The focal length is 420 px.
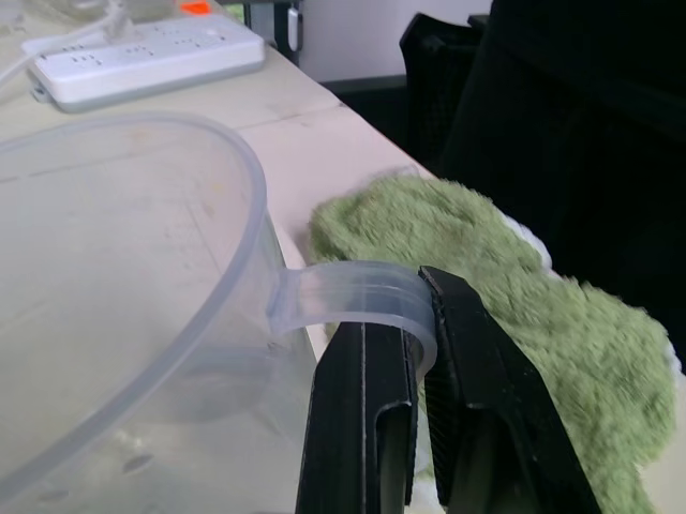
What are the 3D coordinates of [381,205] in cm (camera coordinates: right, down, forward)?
(2.1, -2.5, 20.8)

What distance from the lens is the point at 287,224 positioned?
0.234 m

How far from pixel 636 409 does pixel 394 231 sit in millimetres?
118

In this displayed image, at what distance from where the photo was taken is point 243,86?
36.9 cm

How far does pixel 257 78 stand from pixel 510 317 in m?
0.317

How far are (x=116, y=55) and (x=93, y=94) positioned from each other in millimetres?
49

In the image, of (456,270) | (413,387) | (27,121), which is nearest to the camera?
(413,387)

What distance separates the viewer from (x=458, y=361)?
0.211 ft

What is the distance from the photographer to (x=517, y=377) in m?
0.064

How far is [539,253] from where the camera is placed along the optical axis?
0.194 metres

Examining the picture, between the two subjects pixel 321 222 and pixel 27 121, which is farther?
pixel 27 121

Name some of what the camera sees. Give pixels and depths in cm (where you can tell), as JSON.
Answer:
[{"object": "green cloth", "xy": [515, 269], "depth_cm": 18.1}, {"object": "clear plastic cup", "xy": [119, 269]}]

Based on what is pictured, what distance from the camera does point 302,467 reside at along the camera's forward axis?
0.181 feet

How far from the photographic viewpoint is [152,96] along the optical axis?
0.337 metres

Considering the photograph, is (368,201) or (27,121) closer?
(368,201)

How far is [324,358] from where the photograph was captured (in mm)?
66

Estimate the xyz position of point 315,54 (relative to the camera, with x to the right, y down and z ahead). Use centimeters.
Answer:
(-4.9, -42.4, 88.0)

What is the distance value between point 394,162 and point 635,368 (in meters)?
0.197
